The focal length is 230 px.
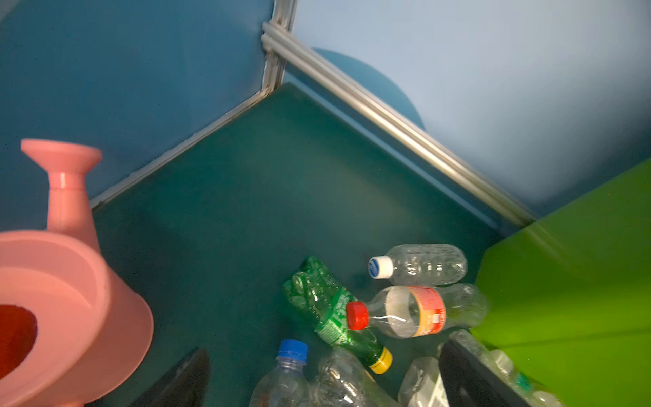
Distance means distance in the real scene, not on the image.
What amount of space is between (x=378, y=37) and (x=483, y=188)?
325 mm

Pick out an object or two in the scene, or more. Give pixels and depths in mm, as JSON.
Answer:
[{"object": "red-capped bottle", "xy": [404, 311], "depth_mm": 267}, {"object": "green bottle", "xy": [330, 313], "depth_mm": 253}]

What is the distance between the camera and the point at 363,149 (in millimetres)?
480

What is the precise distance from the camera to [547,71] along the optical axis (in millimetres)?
341

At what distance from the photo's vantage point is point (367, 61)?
0.439m

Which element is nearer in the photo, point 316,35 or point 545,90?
point 545,90

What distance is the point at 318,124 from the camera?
1.526 ft

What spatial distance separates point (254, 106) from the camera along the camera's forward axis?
423mm

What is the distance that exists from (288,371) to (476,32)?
0.500 m

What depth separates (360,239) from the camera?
14.55 inches

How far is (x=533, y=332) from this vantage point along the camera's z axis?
0.287 metres

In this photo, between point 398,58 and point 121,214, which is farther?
point 398,58

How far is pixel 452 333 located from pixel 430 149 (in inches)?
11.79

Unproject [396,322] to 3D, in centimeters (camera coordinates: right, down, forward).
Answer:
(8.7, 11.3, 26.3)

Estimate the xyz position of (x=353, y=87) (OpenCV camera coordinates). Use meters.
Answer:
(0.061, -0.235, 0.440)

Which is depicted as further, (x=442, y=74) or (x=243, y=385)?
(x=442, y=74)

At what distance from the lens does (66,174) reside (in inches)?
6.56

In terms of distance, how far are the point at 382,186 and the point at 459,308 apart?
23.1 cm
